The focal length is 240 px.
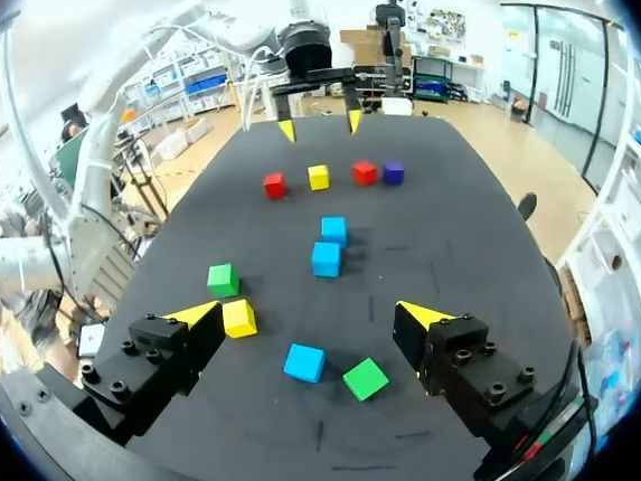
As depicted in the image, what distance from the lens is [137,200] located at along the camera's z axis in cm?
192.9

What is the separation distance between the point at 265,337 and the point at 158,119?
5.383 metres

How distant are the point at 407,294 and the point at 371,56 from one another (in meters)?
3.899

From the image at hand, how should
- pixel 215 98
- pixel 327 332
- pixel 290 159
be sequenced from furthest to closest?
pixel 215 98
pixel 290 159
pixel 327 332

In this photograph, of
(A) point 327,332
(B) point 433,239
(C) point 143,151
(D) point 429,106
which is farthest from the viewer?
(D) point 429,106

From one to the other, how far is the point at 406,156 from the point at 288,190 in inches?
10.55

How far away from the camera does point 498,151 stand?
196.6 centimetres

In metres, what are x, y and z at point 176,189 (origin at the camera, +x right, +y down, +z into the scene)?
(-1.412, -0.474, 1.964)

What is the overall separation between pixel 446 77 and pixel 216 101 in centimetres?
455.3

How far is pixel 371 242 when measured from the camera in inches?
12.65

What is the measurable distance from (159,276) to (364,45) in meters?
3.953

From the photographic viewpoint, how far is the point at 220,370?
0.215 m

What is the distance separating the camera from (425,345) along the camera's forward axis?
73 mm

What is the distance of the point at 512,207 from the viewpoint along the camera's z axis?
33.4 centimetres

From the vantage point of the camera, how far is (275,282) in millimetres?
291

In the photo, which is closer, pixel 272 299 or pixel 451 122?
pixel 272 299

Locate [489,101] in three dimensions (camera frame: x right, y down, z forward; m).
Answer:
(3.582, -2.808, 3.338)

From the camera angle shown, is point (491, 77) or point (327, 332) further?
point (491, 77)

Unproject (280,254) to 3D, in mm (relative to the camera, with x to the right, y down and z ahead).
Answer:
(-55, 19, 320)

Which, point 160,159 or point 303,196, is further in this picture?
point 160,159

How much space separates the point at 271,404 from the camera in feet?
0.628

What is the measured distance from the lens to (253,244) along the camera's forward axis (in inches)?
13.27

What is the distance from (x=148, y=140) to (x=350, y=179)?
180.59 inches
